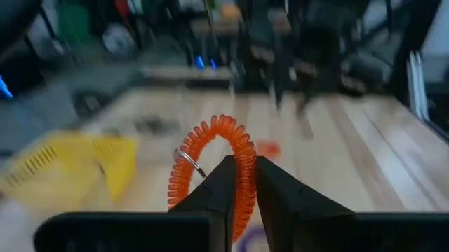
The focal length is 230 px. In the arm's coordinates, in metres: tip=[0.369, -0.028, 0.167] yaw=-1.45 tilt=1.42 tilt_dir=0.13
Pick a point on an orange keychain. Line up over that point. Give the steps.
Orange keychain: at (245, 165)
Spot straight below the gripper: (247, 167)
Gap right in the image ≈ -0.002 m
Gap up in the image ≈ -0.006 m
Image right, in the arm's axes = (cos(yaw), sin(yaw)) = (cos(-1.45), sin(-1.45)) = (0.121, -0.993)
Image up, in the arm's axes = (-sin(yaw), cos(yaw)) = (0.993, 0.121)
Move = gap right × image right + gap up × image up = -0.002 × (0.121, -0.993) + (-0.006) × (0.993, 0.121) = (-0.006, 0.001) m
New position = tip + move = (0.369, -0.028) + (-0.006, 0.001) = (0.363, -0.027) m
Distance to move = √((-0.006)² + 0.001²) = 0.006 m
Already lined up (within 0.02 m)? 0.006 < 0.02, so yes
